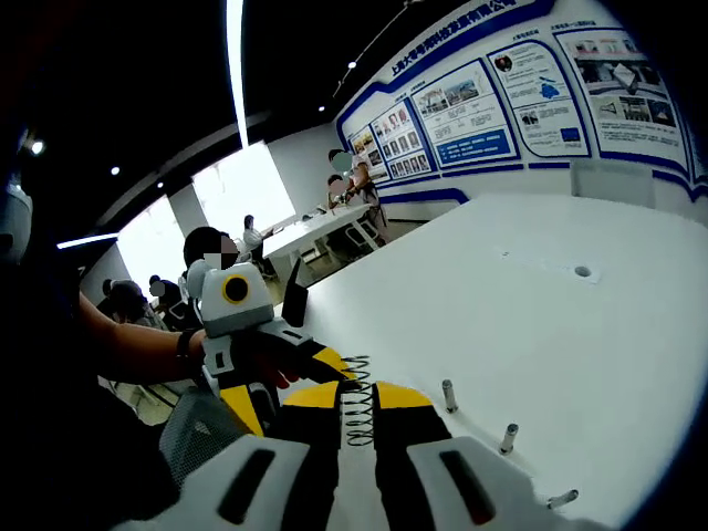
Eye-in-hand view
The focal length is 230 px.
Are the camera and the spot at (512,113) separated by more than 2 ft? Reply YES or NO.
YES

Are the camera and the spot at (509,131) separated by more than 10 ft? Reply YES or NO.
NO

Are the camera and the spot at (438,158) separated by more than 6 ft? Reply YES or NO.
YES

